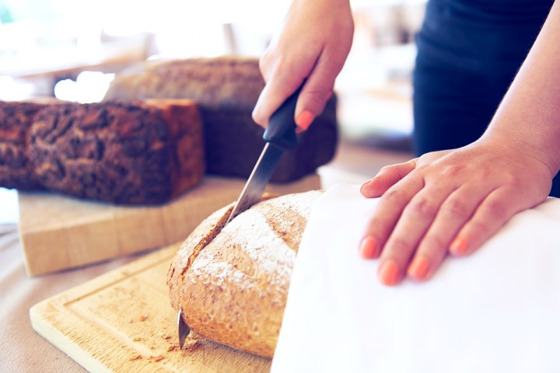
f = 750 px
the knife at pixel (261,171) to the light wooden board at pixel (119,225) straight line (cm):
26.3
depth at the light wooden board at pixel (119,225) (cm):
85.6
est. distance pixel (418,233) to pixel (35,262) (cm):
47.2
